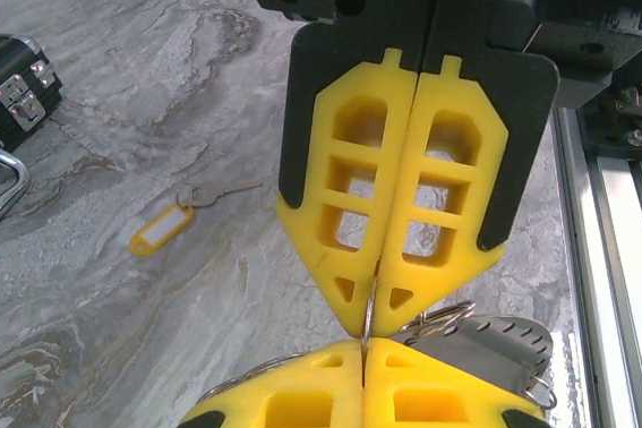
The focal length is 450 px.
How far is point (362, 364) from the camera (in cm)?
7.8
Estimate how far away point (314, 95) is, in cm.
9.0
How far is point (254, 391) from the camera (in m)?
0.070
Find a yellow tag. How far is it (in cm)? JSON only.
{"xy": [176, 217], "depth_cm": 30.9}
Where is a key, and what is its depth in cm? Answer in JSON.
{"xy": [204, 195], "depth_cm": 32.2}
